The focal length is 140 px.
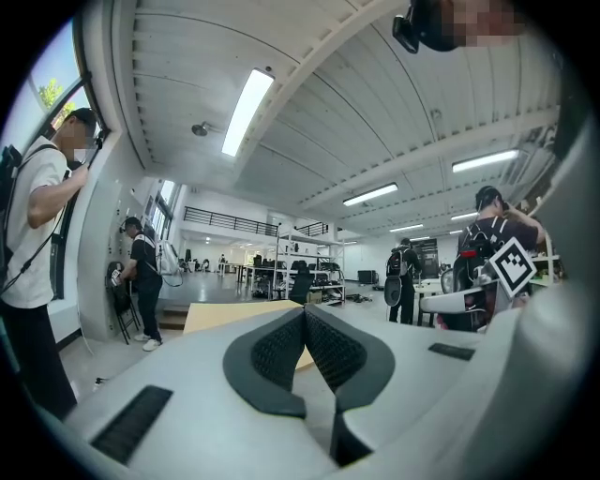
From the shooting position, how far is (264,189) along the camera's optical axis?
3139 millimetres

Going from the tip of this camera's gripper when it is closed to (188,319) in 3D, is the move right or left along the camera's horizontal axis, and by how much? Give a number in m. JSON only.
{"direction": "left", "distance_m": 0.717}

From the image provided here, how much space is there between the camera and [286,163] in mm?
2258

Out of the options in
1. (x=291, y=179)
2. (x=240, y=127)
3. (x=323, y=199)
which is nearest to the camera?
(x=240, y=127)

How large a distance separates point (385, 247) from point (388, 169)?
4.373 metres

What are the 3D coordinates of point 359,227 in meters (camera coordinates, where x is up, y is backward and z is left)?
(0.468, -5.297, -2.223)

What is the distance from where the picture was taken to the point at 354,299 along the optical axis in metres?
4.233

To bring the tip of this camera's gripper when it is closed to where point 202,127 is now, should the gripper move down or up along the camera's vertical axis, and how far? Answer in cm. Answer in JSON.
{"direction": "up", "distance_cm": 125.6}

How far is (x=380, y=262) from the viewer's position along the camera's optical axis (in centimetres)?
554.2

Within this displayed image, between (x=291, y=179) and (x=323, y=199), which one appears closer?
(x=291, y=179)

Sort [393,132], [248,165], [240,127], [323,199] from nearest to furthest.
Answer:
[240,127] → [393,132] → [248,165] → [323,199]

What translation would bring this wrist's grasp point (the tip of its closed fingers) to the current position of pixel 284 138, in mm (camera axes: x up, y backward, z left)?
(1471, -1616, 262)

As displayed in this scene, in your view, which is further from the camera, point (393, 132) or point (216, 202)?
point (216, 202)

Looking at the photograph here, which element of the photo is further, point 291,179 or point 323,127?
point 291,179

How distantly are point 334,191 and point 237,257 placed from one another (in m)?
4.728

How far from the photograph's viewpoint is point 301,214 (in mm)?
3945

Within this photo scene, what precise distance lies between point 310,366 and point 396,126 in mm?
2445

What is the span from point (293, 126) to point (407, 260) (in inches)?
99.74

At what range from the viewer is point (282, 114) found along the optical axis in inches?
53.45

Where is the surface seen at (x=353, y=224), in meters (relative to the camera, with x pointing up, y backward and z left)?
(0.562, -5.174, -1.944)

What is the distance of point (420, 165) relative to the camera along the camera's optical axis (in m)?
1.703

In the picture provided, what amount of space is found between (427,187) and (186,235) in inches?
332.85

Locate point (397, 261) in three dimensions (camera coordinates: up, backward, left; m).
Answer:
(-0.351, -2.010, -1.530)

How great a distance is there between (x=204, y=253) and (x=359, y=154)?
250.91 inches

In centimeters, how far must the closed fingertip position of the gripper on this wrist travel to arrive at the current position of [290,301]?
151.1

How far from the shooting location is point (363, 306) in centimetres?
364.9

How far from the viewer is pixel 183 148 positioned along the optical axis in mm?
1673
